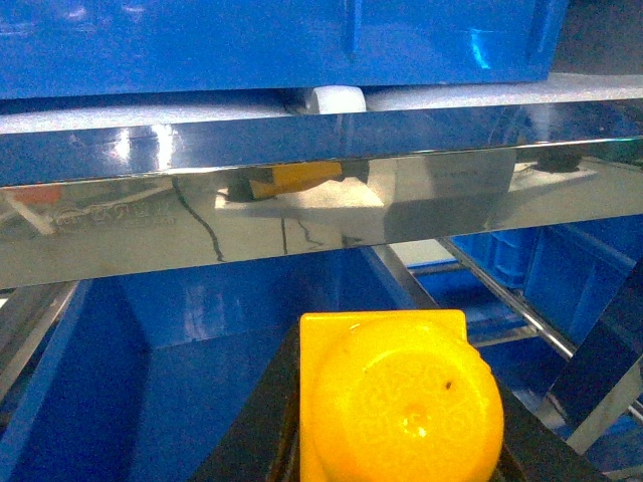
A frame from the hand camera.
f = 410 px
Input: Camera distance of the yellow block located at (399, 396)? Answer in a sentence.
Output: Its depth is about 6.2 cm.
Input: distance the yellow block located at (399, 396) and the blue bin located at (251, 40)
Tell me briefly.
Output: 16.5 cm
Input: Camera-to-pixel (497, 254) range? Tell me briefly.
Output: Approximately 76.9 cm.
Input: Give me the range from the camera to the blue bin located at (251, 40). Tell me briefly.
Output: 17.4 cm or so.
